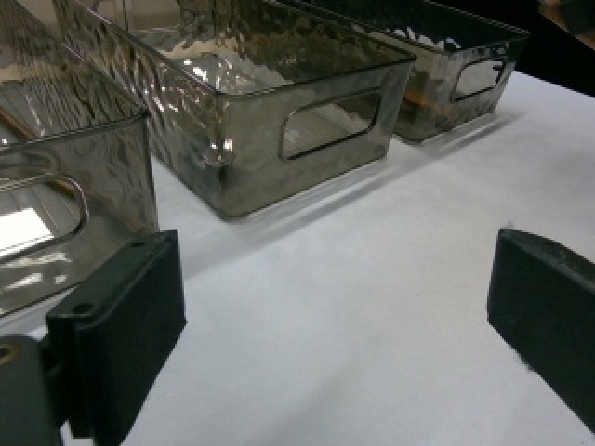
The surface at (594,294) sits 6.8 centimeters from the camera.
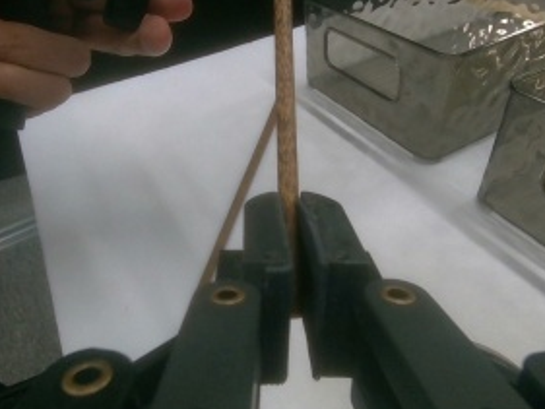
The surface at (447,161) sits 29.0 centimeters from the camera.
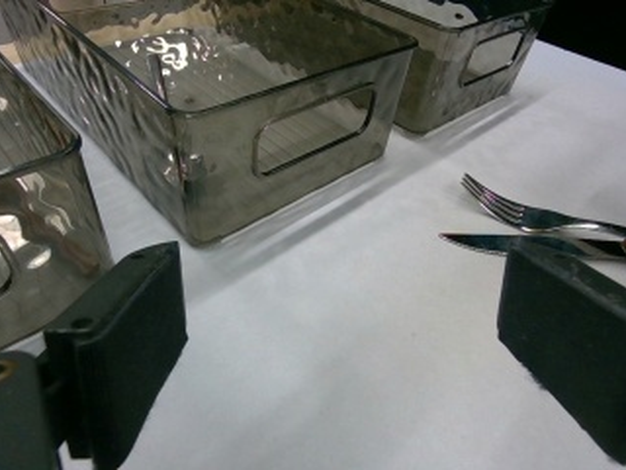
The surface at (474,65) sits 30.2 centimeters from the camera.
